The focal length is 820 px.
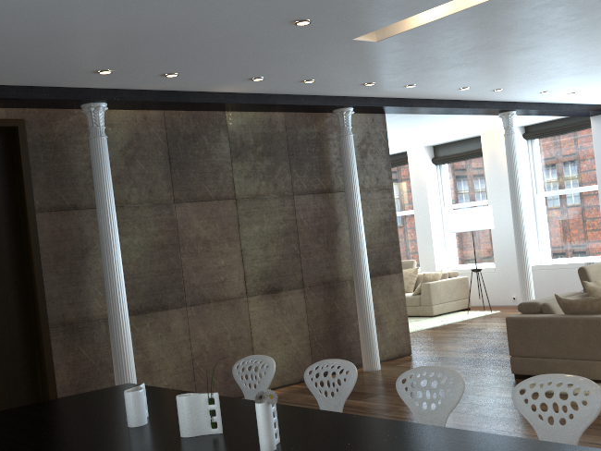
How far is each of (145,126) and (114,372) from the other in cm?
232

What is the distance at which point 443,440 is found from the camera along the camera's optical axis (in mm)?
2945

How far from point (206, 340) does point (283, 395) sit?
95cm

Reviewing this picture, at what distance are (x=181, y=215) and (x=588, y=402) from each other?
5.31m

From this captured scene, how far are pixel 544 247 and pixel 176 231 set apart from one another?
7.88m

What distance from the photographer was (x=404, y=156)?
630 inches

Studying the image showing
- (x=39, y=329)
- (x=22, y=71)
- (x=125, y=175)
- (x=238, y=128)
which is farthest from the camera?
(x=238, y=128)

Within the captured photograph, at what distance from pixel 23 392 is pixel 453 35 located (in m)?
4.70

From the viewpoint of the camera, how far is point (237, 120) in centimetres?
845

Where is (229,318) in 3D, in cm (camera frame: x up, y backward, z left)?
(-93, -818, 71)

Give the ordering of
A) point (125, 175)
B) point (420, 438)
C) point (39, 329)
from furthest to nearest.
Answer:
point (125, 175)
point (39, 329)
point (420, 438)

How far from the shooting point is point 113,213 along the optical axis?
7.17 metres

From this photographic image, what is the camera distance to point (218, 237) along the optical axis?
322 inches

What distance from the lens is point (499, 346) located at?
9699 mm

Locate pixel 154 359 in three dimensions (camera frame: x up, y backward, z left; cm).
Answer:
(-126, -763, 136)

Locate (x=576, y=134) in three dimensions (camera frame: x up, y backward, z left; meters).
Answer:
(1.45, -13.17, -4.42)

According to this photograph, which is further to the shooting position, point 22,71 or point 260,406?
point 22,71

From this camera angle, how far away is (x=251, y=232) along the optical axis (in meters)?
8.45

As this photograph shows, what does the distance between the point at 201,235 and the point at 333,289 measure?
1.79 m

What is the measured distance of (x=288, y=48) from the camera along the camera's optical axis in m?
6.39

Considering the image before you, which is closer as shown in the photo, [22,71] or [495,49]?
[22,71]

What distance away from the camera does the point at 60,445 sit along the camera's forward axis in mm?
3564

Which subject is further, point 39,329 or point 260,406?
point 39,329
